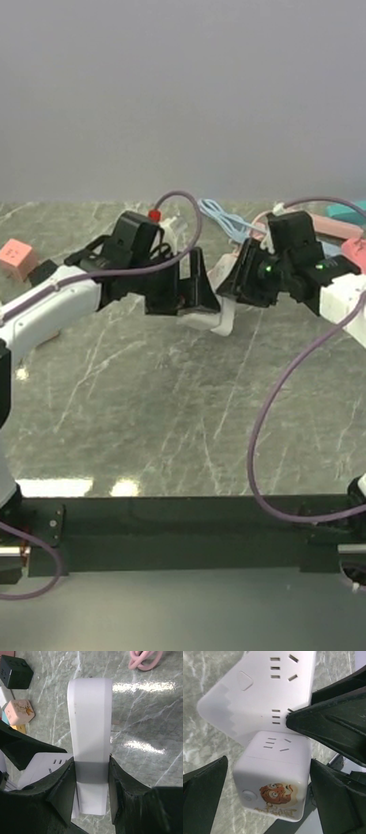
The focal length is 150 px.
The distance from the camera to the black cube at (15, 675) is 38.3 cm.
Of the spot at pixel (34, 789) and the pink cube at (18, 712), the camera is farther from the pink cube at (18, 712).
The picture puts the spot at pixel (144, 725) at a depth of 25.6 cm.
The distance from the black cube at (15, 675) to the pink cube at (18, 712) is 9.3 cm.
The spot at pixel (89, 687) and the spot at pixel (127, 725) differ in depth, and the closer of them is the spot at pixel (89, 687).
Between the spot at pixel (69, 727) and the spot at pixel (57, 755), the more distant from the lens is the spot at pixel (69, 727).
